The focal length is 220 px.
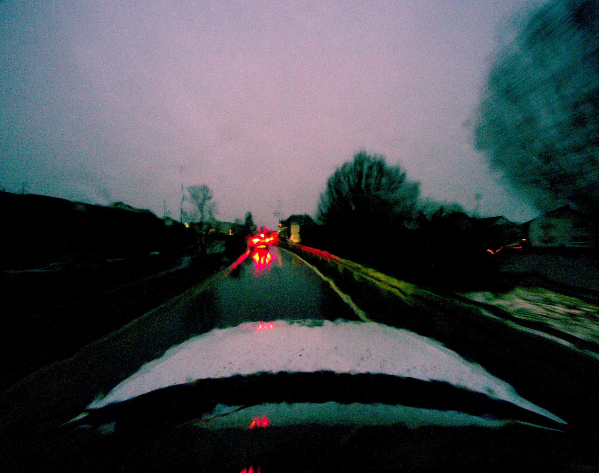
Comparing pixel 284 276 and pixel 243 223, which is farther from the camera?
pixel 284 276

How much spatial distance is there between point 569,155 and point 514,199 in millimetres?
927

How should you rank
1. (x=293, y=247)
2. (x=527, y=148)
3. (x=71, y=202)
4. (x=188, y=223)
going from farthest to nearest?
(x=293, y=247) > (x=71, y=202) > (x=188, y=223) > (x=527, y=148)

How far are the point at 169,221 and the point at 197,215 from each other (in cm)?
2087

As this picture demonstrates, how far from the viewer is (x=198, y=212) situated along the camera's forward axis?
31.1 ft

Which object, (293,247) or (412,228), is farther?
(293,247)

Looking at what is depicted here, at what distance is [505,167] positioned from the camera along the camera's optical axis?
11.8 feet

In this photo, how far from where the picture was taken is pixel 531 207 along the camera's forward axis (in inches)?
152

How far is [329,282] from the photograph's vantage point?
7339 mm

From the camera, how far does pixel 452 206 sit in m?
20.9

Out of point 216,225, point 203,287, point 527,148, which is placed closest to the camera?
point 527,148

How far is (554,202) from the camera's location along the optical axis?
3807mm

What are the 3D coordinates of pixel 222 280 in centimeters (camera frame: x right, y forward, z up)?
(-286, 794, -157)

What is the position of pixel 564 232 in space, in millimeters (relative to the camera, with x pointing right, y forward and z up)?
(4419, 3795, 36)

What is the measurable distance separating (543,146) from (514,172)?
464mm

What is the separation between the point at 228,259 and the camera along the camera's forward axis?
13.0 m

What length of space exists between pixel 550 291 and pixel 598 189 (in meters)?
16.2

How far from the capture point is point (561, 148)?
3.56 metres

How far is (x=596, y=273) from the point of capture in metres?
3.67

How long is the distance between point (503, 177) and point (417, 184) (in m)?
9.95

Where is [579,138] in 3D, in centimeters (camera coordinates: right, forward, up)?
(386, 313, 134)

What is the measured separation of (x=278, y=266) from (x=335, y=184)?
100 ft

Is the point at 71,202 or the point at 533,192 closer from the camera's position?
the point at 533,192
